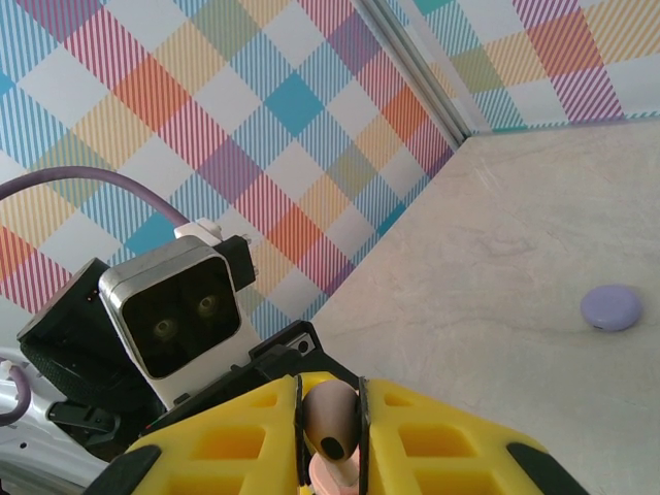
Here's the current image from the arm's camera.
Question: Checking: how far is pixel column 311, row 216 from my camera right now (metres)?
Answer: 0.811

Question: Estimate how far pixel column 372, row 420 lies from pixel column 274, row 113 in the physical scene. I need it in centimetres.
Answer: 73.6

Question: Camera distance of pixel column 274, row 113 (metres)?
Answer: 0.745

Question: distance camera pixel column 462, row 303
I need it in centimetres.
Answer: 54.8

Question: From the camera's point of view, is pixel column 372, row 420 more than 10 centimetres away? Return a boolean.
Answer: False

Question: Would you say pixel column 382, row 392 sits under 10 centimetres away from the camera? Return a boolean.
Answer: True

